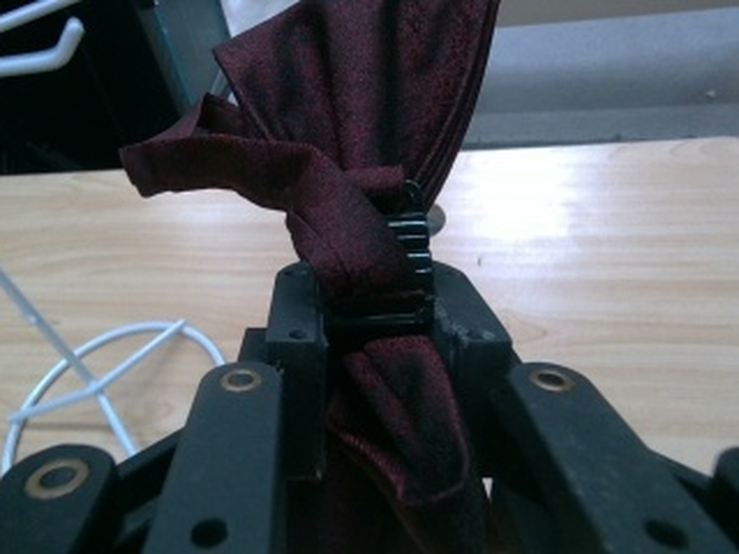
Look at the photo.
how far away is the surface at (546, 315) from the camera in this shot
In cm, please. 30.1 cm
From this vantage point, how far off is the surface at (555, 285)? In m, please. 0.316 m
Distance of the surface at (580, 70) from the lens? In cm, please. 176.4 cm
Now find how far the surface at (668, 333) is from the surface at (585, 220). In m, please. 0.097 m
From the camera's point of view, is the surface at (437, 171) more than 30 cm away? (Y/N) N
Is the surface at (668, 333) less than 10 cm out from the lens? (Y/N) N
